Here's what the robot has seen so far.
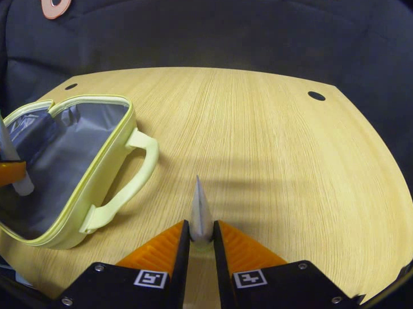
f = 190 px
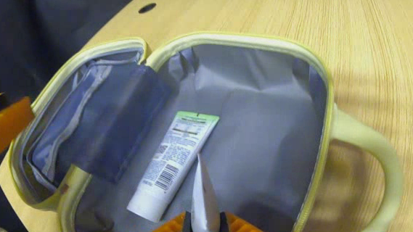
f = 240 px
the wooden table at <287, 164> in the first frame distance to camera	0.271 m
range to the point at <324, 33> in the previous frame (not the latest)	0.326 m
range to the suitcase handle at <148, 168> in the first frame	0.183 m
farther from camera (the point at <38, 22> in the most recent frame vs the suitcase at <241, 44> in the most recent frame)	the point at <38, 22> in the most recent frame
